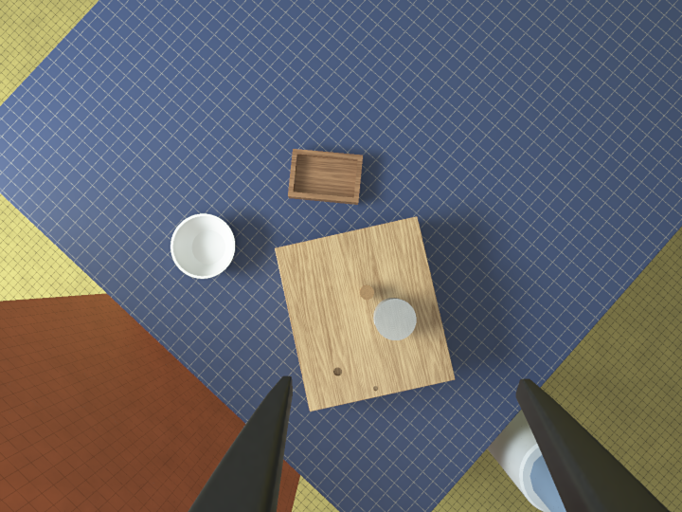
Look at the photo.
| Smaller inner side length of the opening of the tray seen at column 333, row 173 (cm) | 4.9 |
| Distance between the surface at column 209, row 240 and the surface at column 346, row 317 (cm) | 20.5 |
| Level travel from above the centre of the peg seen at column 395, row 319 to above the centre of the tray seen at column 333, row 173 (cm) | 19.3 |
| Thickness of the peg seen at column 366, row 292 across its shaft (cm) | 1.6 |
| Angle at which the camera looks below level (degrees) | 87 |
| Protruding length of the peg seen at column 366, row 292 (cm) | 1.5 |
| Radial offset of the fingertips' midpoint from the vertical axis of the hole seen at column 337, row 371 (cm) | 8.3 |
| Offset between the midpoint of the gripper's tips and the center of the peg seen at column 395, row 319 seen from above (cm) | 3.6 |
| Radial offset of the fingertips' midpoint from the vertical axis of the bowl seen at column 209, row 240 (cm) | 21.2 |
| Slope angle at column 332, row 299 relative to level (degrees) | 0 |
